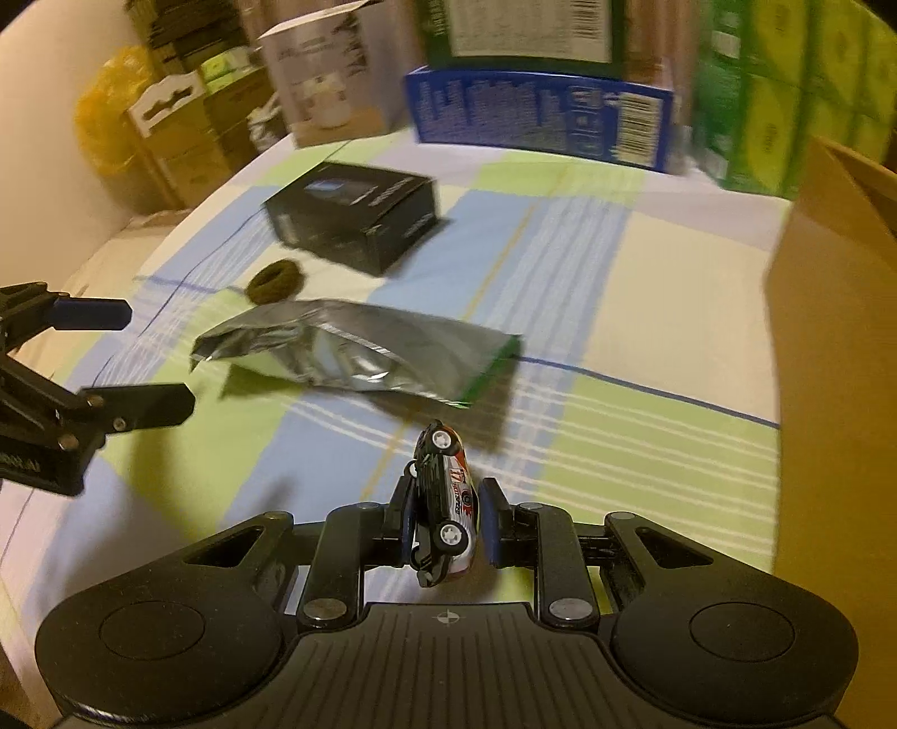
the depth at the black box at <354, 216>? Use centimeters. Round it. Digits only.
27
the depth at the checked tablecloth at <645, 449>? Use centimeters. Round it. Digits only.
19
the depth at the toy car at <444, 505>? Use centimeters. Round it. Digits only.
13
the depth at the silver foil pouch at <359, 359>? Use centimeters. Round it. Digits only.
20
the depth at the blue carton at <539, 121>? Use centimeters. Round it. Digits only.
35
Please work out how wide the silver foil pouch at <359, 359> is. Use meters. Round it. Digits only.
0.05
